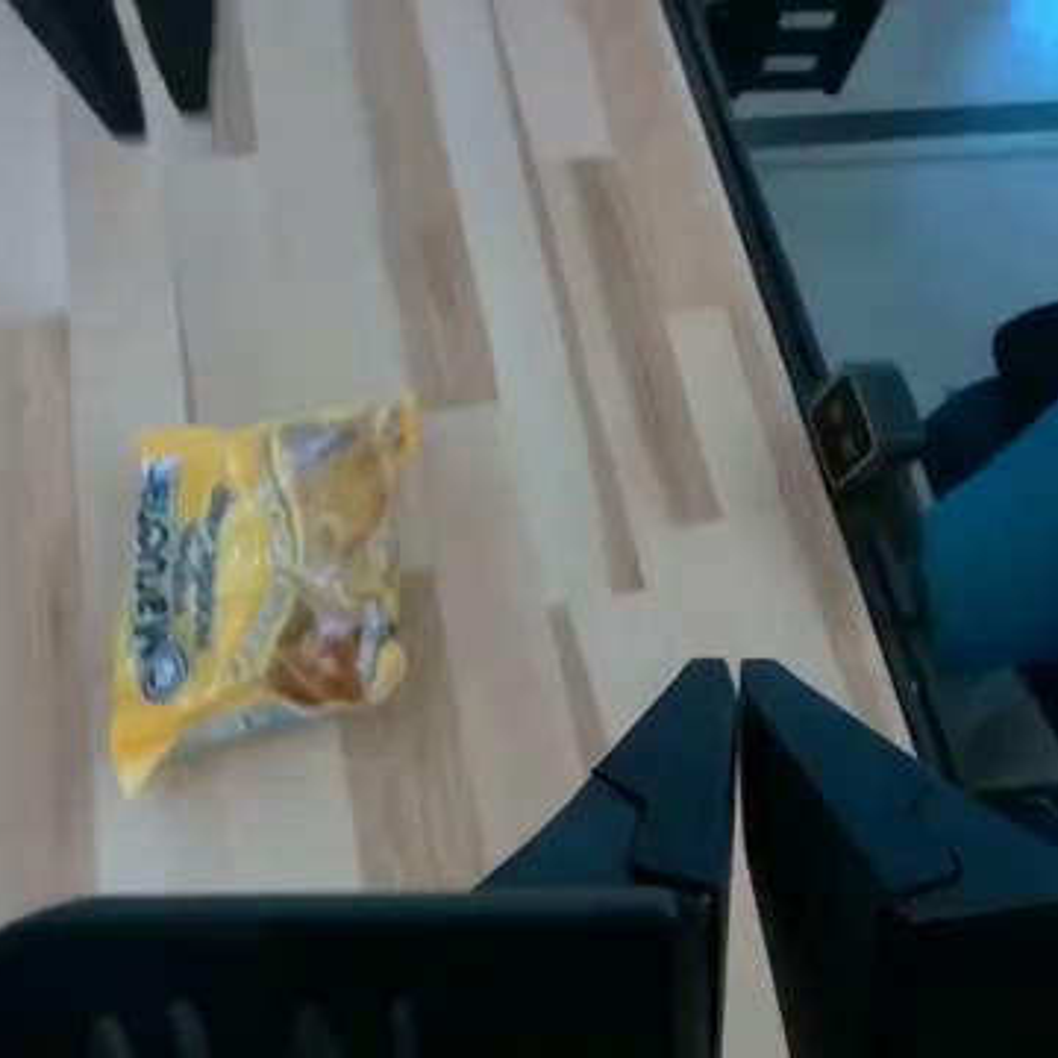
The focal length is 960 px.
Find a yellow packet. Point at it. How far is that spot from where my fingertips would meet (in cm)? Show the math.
Where the fingertips would meet: pixel (732, 704), depth ≈ 11.0 cm
Yellow packet: pixel (260, 615), depth ≈ 33.7 cm
Forward = object depth − fingertip depth = 33.7 − 11.0 = 22.7 cm
Right of the fingertips ≈ -14.6 cm
Down from the fingertips ≈ 0.9 cm
Straight-line distance = √(forward² + right² + down²) = √(22.7² + (-14.6)² + 0.9²) = 27.0 cm
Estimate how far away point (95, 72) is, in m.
0.25
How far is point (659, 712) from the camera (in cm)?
8.9
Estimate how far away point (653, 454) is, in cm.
44.3
